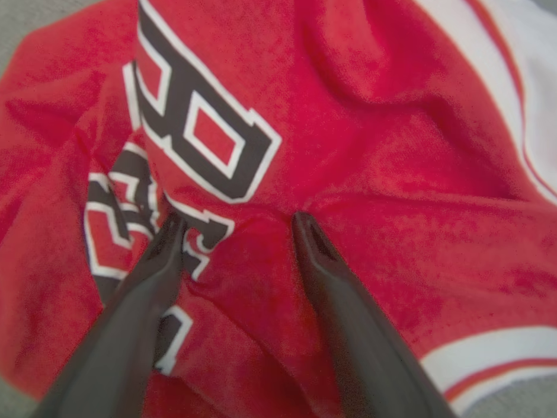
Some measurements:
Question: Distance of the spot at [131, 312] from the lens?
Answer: It's roughly 2.5 in from the lens.

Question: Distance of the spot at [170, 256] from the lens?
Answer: It's roughly 3.1 in from the lens.

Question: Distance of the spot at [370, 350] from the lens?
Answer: It's roughly 2.5 in from the lens.

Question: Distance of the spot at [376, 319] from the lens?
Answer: It's roughly 2.7 in from the lens.

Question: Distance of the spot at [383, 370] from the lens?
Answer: It's roughly 2.3 in from the lens.

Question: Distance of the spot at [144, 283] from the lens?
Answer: It's roughly 2.8 in from the lens.

